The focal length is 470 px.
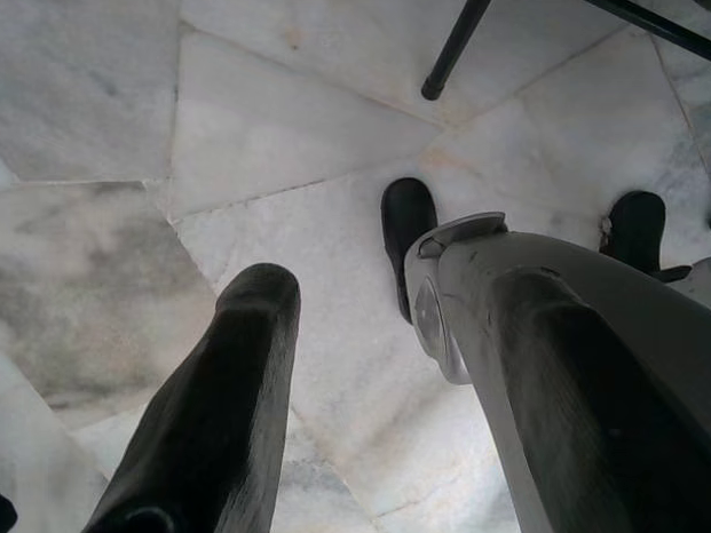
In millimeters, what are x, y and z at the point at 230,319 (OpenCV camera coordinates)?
(-20, 8, 75)

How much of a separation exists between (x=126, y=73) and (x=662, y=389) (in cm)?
65.4

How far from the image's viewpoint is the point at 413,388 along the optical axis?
0.645 metres

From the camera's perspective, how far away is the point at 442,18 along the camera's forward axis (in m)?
0.554

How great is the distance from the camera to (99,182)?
0.602 m

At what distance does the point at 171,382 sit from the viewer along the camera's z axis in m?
0.067

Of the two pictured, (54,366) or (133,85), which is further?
(54,366)

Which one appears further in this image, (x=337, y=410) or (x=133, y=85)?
(x=337, y=410)

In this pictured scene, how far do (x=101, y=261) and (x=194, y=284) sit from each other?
0.411 feet

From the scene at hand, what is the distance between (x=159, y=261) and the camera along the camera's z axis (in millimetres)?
622

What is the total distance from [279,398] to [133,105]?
606 millimetres

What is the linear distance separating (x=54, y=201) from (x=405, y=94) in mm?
470

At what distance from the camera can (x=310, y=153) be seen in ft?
1.936

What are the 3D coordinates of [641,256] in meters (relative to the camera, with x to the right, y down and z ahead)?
(0.364, -0.012, 0.588)

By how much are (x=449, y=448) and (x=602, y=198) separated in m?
0.399

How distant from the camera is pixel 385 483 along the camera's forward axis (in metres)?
0.678

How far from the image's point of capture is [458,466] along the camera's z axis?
0.669 meters

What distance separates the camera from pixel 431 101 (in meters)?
0.575

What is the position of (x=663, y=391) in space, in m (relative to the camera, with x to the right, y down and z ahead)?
(0.042, 0.017, 0.063)

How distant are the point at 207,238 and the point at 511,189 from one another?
0.397 metres
